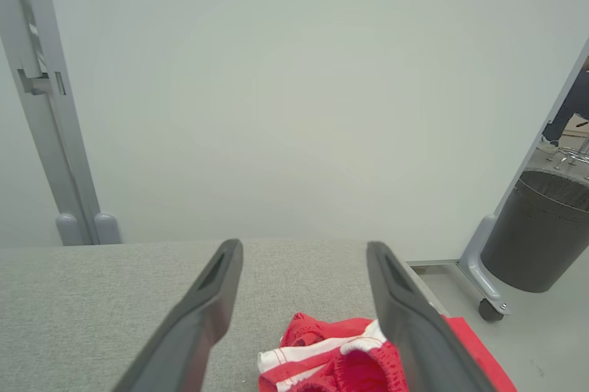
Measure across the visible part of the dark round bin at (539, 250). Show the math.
Real size ≈ 39.7 cm
Edge pixels: (518, 289), (578, 181)
Size in pixels = √((578 - 518)² + (289 - 181)²) = 124 px
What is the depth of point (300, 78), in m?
0.567
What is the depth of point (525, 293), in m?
1.052
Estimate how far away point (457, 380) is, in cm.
6.1
